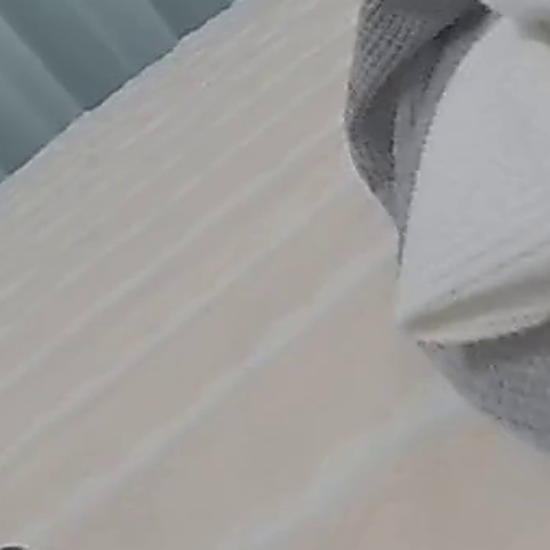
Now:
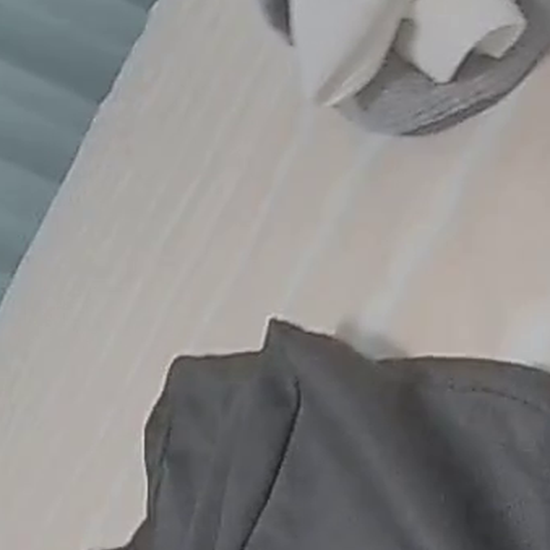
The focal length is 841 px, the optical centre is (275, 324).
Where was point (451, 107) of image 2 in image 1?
out of view
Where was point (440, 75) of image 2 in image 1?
out of view
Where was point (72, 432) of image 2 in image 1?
out of view
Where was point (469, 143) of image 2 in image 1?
out of view
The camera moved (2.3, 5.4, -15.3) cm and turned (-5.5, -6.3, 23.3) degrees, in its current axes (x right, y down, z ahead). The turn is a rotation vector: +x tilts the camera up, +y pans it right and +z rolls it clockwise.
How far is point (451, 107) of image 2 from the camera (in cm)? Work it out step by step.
In image 1: out of view, so can't triangulate
Estimated depth ≈ 28.7 cm
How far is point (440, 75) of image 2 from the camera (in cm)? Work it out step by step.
In image 1: out of view, so can't triangulate
Estimated depth ≈ 28.2 cm
